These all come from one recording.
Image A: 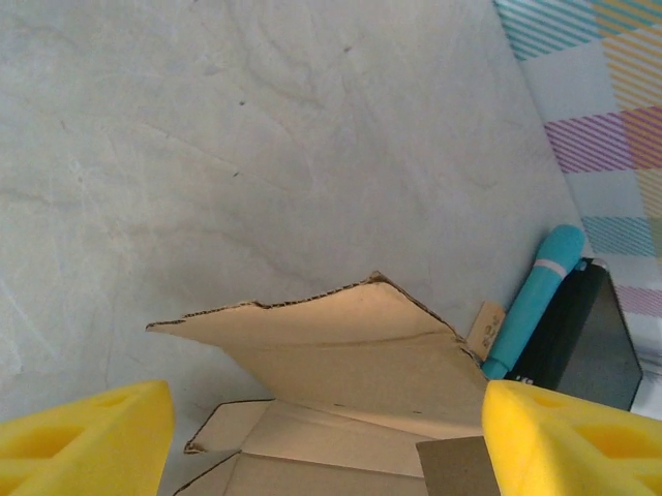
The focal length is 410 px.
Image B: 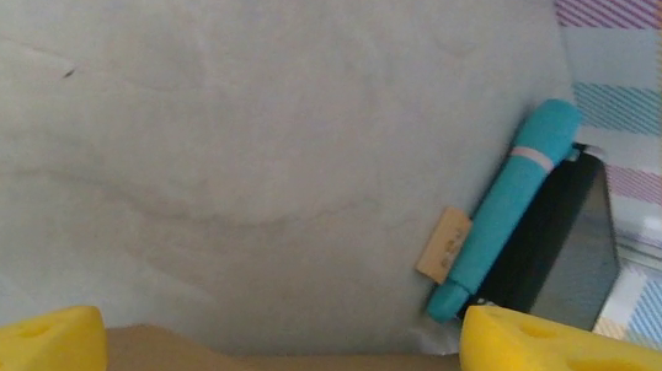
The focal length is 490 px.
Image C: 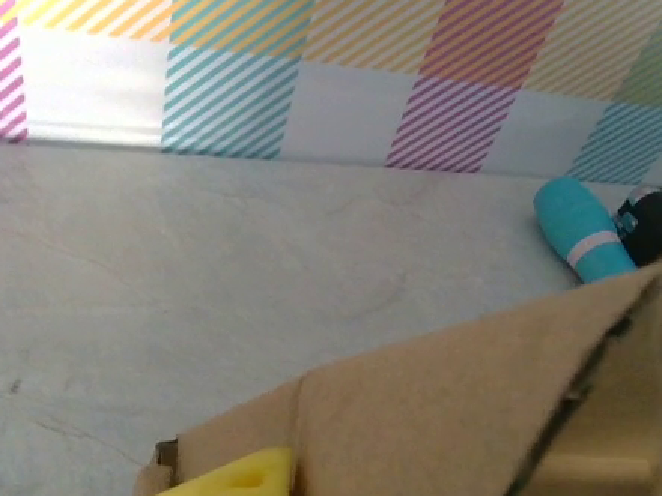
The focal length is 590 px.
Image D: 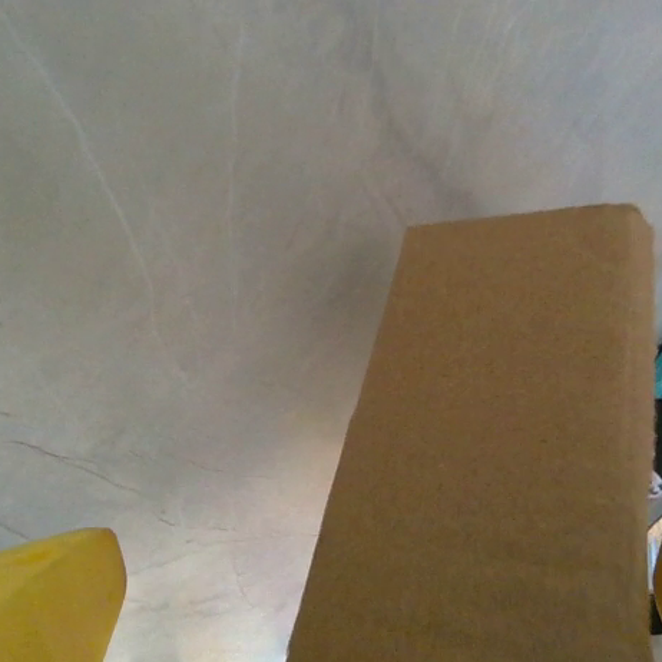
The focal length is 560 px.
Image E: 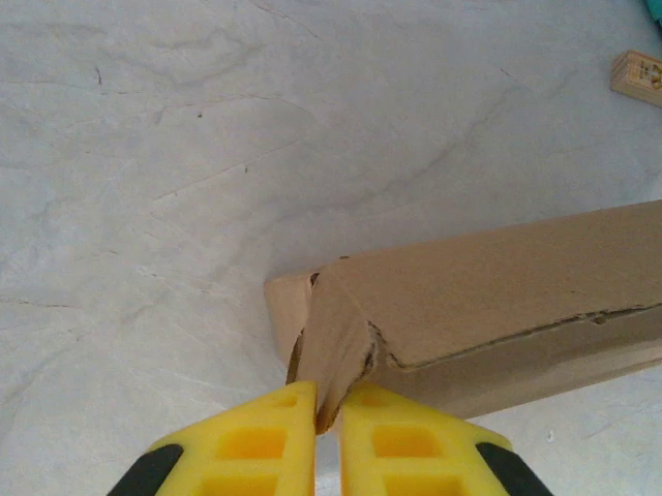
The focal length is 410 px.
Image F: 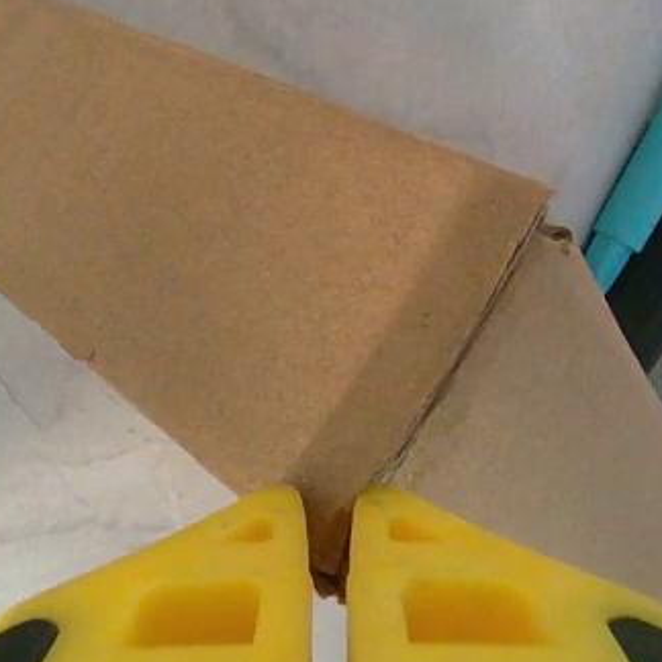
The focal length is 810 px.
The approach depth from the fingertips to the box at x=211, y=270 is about 3.1 cm.
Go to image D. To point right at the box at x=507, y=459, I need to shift 1.8 cm to the right and 2.0 cm up.
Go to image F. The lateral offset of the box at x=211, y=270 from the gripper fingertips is 1.6 cm to the left.
